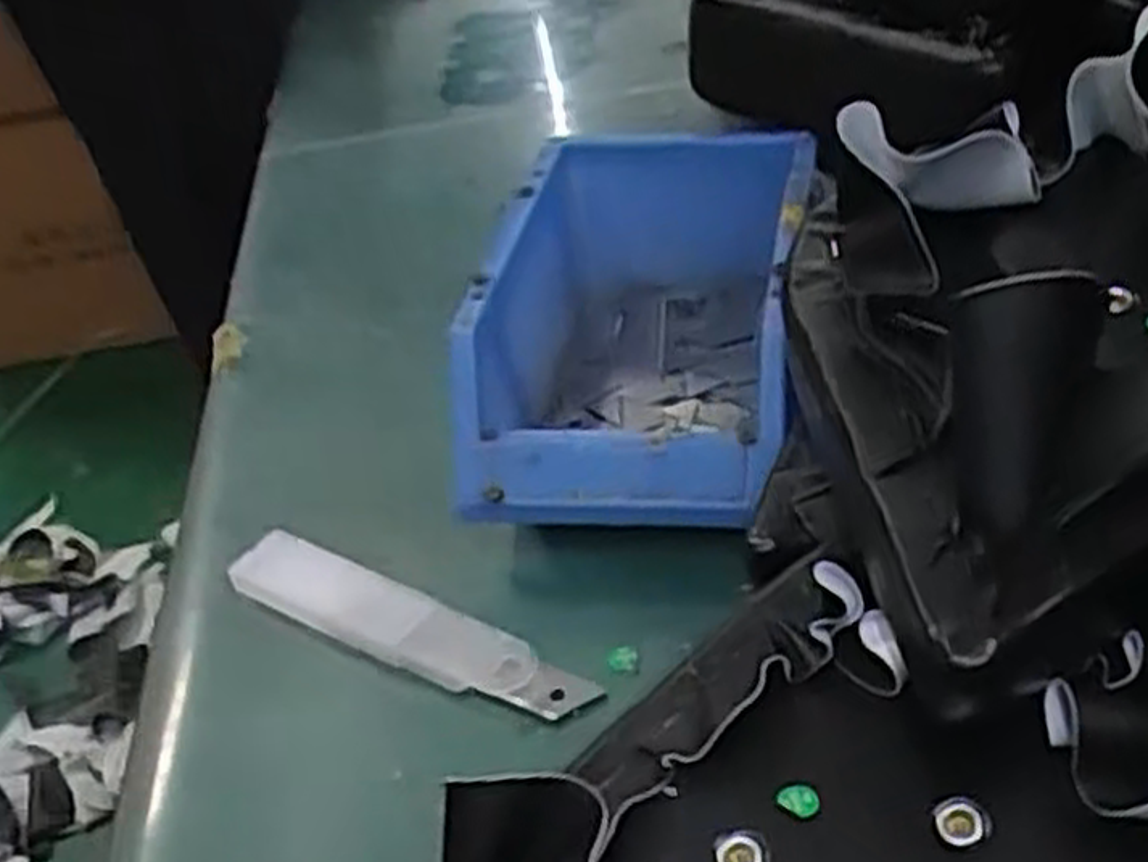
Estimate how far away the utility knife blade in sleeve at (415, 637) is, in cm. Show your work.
Opposite edges: (240, 555), (580, 708)
Physical span ~ 12.8 cm
Apparent span = sqrt((580 - 240)**2 + (708 - 555)**2) = 373 px
Focal length ~ 1220 px
Depth = focal length * physical span / apparent span = 1220 * 12.8 / 373 = 41.9 cm
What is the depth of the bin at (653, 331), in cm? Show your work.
Opposite edges: (631, 136), (631, 526)
Physical span ~ 15.3 cm
Apparent span = 526 - 136 = 390 px
Depth = focal length * physical span / apparent span = 1220 * 15.3 / 390 = 47.9 cm
